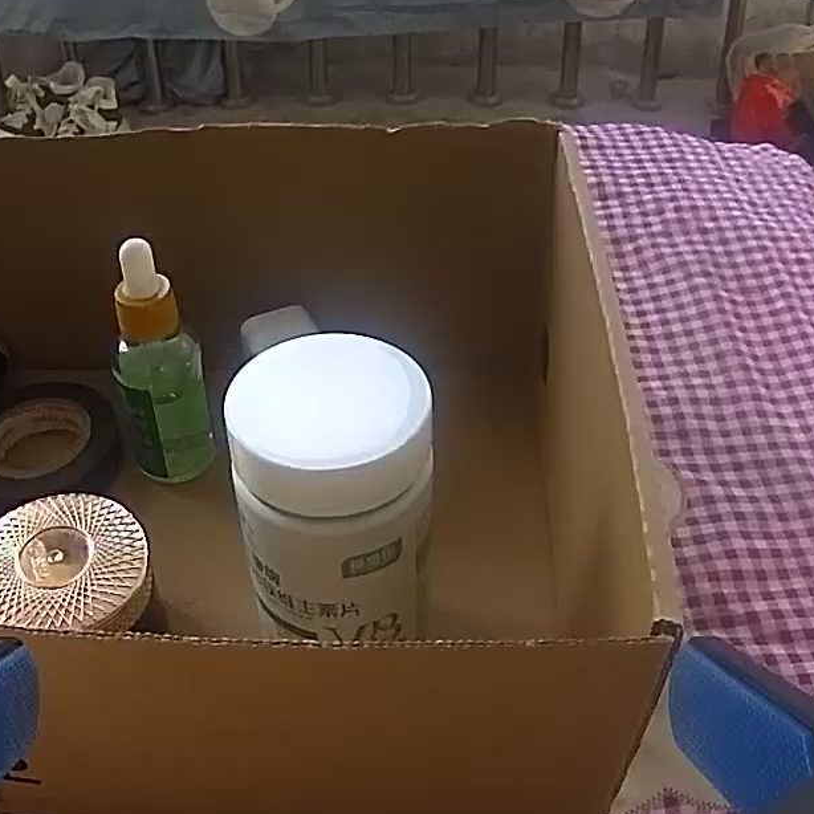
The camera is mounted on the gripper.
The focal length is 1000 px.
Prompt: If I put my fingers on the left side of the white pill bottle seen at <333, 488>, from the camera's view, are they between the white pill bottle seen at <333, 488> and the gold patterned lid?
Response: yes

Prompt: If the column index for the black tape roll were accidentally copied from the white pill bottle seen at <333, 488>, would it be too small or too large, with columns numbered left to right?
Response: too large

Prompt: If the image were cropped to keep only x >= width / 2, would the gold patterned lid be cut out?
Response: yes

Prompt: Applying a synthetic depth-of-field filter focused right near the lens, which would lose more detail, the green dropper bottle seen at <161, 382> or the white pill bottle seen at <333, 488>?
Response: the green dropper bottle

